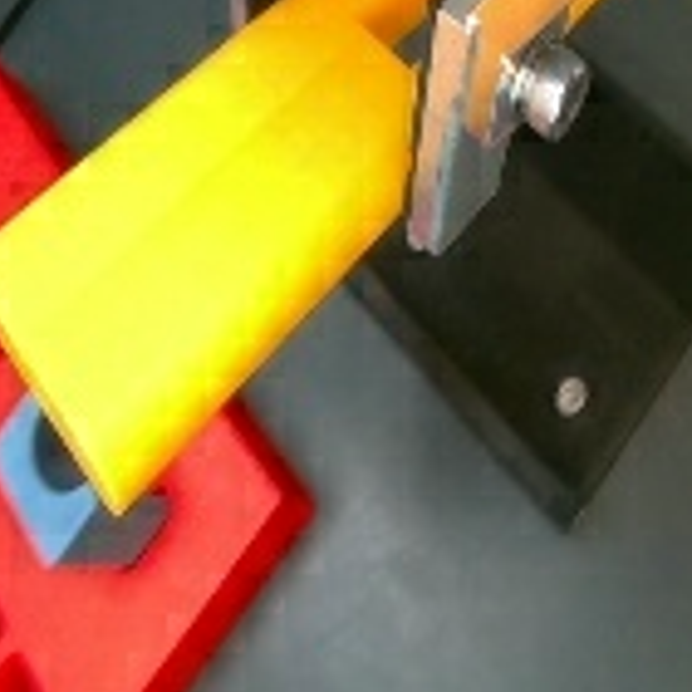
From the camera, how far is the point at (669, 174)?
~27.5cm
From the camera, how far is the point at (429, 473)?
~31.1cm
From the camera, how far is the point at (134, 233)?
~12.8cm
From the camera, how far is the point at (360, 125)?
~14.1cm
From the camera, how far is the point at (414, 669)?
~30.2cm
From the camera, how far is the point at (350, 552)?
~31.3cm
